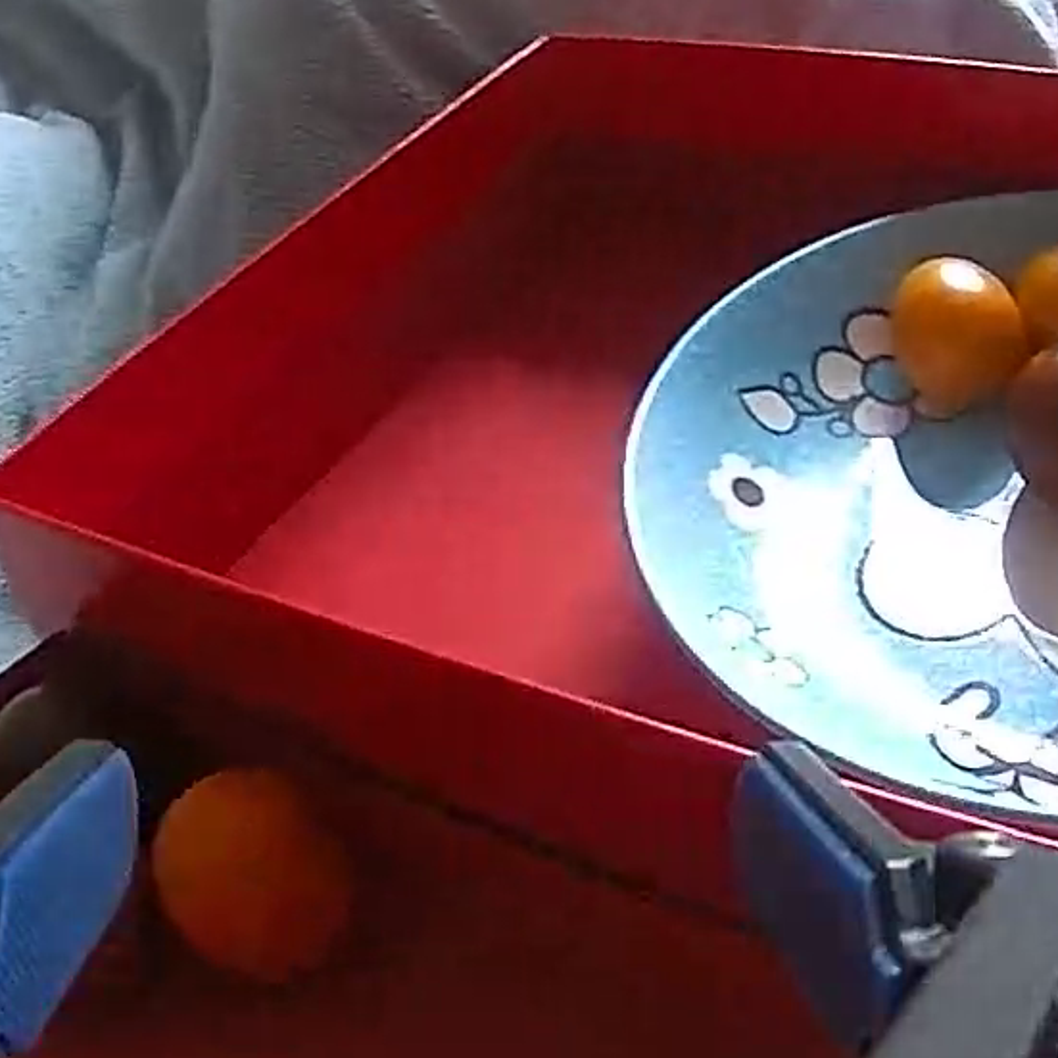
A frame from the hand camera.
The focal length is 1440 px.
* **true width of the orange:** 3.3 cm.
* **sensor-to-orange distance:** 23.6 cm.
